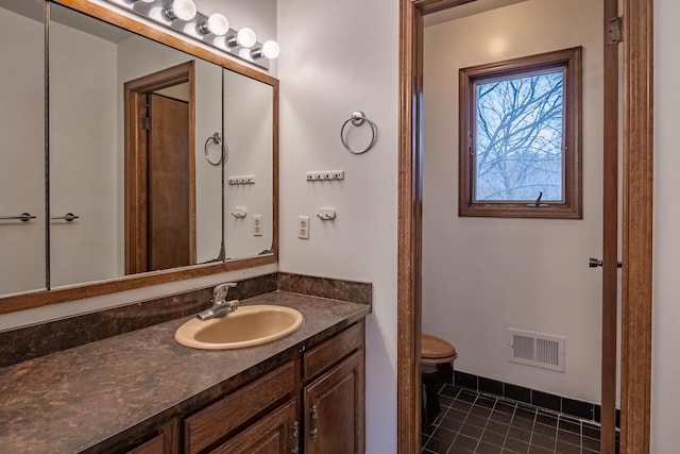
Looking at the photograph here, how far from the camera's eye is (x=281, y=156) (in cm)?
191

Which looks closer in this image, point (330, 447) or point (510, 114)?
point (330, 447)

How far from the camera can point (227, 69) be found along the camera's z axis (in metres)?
1.67

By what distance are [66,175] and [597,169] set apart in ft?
8.31

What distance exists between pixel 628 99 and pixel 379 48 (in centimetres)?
94

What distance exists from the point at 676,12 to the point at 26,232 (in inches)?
81.6

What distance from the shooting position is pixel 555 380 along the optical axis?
7.36 feet

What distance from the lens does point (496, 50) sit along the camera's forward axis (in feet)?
7.80

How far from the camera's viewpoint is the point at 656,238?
115 centimetres

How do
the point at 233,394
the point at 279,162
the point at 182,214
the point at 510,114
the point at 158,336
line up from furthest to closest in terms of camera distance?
the point at 510,114, the point at 279,162, the point at 182,214, the point at 158,336, the point at 233,394

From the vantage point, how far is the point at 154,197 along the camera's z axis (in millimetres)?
1428

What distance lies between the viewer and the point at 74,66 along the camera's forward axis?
1172mm

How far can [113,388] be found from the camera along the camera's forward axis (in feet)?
2.88

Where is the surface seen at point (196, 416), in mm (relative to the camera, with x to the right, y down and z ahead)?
(-350, 459, 884)

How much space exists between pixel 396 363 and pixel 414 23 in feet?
4.72

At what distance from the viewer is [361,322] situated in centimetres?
160

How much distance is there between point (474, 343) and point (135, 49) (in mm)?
2511

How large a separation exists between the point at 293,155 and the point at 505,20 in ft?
5.52

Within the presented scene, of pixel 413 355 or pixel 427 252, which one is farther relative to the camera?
pixel 427 252

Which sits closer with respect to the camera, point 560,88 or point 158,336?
point 158,336

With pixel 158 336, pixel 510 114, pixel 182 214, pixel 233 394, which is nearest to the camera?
pixel 233 394

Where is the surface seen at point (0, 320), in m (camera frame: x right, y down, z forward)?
(-0.93, 0.26, 1.00)

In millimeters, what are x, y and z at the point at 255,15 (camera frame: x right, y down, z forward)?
(-410, -1026, 1766)
